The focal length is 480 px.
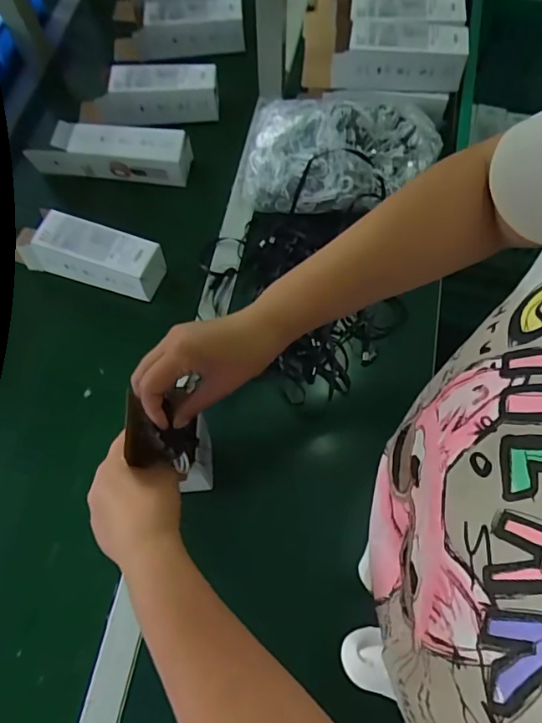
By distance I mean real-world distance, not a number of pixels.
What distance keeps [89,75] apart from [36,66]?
24.0cm

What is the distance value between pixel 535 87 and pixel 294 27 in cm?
56.0

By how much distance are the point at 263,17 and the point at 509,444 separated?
34.56 inches

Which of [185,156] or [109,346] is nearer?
[109,346]

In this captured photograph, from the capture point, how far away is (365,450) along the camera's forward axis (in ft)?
2.018

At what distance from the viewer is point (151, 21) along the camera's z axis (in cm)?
86.0

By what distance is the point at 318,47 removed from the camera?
0.834 meters

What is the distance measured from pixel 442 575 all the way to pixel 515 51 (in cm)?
110.4

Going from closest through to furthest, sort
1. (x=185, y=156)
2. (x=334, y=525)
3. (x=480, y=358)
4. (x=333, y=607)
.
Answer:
1. (x=480, y=358)
2. (x=333, y=607)
3. (x=334, y=525)
4. (x=185, y=156)

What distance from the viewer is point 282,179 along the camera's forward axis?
2.321ft

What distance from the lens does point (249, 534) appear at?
1.838 ft

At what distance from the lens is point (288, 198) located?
0.733 m

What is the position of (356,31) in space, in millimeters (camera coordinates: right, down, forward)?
(136, -524, 763)

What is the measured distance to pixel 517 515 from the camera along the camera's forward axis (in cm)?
19.2

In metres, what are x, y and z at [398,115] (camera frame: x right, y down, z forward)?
(0.193, -0.372, 0.726)

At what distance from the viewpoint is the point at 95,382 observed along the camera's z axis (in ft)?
2.161

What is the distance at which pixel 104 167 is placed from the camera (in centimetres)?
77.4

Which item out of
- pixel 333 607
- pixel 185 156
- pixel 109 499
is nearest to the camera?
pixel 109 499

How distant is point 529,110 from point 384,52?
0.559 m

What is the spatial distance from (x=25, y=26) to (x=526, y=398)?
99.4cm

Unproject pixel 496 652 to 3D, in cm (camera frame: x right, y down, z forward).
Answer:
(7.9, 10.2, 16.8)

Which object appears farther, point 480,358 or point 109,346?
point 109,346

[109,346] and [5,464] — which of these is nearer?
[5,464]
